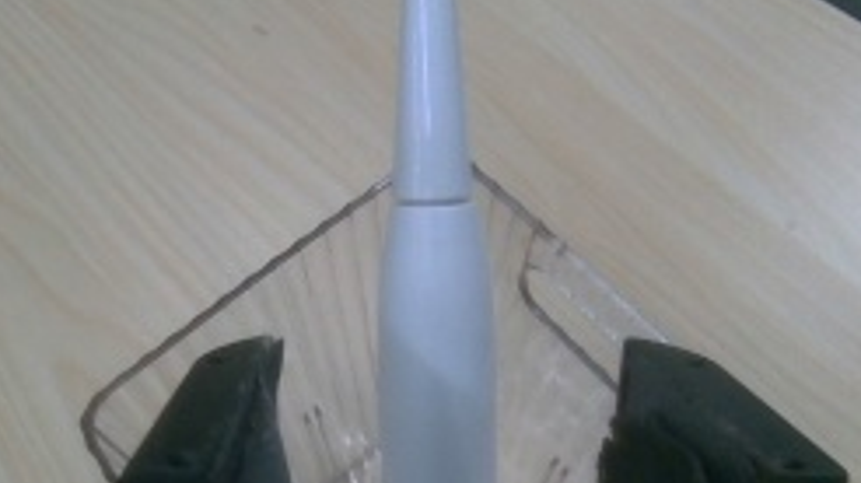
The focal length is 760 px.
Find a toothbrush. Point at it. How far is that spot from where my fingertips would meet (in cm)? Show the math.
Where the fingertips would meet: pixel (436, 387), depth ≈ 11.2 cm
Toothbrush: pixel (435, 351), depth ≈ 13.5 cm
Ahead = object depth - fingertip depth = 13.5 - 11.2 = 2.3 cm
Right of the fingertips ≈ 0.2 cm
Down from the fingertips ≈ -0.5 cm
Straight-line distance = √(ahead² + right² + down²) = √(2.3² + 0.2² + (-0.5)²) = 2.4 cm
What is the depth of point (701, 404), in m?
0.084
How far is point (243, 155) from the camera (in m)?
0.308
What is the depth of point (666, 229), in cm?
28.3
